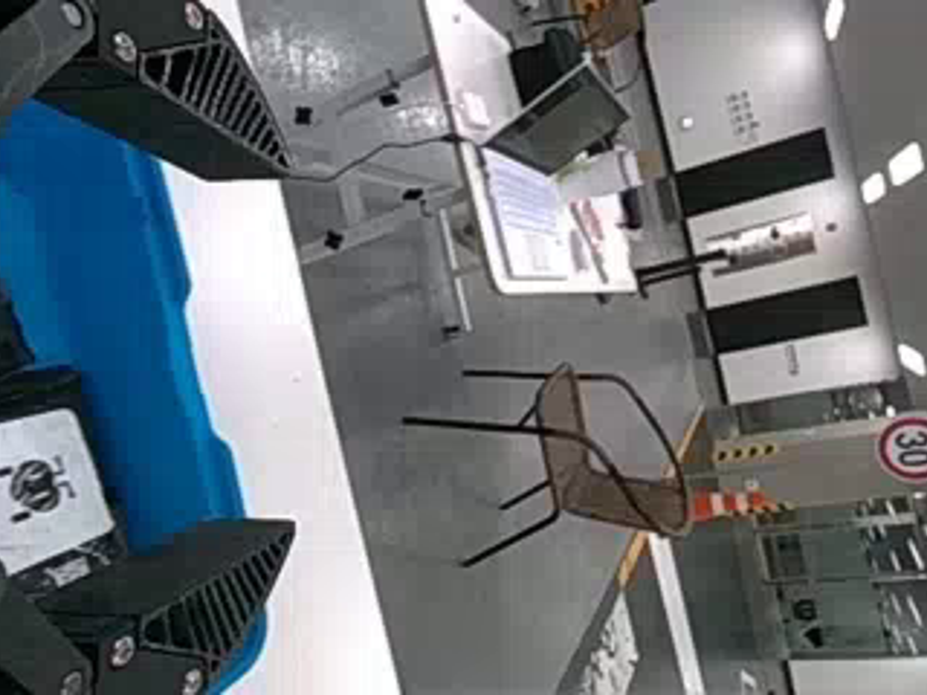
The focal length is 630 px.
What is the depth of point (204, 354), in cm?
43.2
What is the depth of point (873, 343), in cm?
857.7
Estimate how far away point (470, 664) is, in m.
2.01
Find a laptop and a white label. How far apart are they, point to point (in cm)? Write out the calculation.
Laptop: at (572, 117), depth ≈ 119.3 cm
White label: at (50, 514), depth ≈ 29.4 cm
Gap in the image plane ≈ 60.4 cm
Depth gap = 119.3 − 29.4 = 89.9 cm
Total distance = √(gap in the image plane² + depth gap²) = √(60.4² + 89.9²) = 108.3 cm
